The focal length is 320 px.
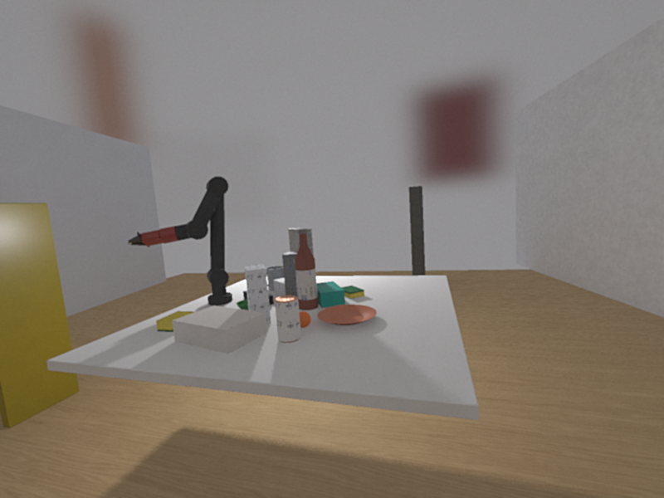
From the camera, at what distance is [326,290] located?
3.987 ft

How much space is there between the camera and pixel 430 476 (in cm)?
130.6

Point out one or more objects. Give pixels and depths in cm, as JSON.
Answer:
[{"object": "plate", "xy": [347, 314], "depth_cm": 109.8}, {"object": "can", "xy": [287, 319], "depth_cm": 88.5}, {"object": "bottle", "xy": [305, 275], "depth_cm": 116.9}, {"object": "sponge", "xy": [353, 291], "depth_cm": 130.3}]

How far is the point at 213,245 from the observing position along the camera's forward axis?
1.329 meters

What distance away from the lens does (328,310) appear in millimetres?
1118

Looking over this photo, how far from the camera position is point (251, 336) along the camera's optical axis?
3.034 ft

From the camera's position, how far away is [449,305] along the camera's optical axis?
1134mm

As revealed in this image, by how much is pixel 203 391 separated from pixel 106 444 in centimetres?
55.2

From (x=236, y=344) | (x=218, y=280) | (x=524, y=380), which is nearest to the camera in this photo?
(x=236, y=344)

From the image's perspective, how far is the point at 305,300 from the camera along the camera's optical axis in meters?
1.180

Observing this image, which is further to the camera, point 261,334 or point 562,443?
point 562,443

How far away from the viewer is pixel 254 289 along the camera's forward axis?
104.2 centimetres

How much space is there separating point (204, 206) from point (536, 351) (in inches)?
95.36

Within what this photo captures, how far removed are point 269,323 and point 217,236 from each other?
47.9cm

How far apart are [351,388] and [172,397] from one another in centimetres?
186.9

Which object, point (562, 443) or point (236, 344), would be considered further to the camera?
point (562, 443)

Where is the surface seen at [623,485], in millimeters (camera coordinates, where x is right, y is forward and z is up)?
(1105, 1206, -897)

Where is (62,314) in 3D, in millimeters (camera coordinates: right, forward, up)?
(-1775, 2100, -435)
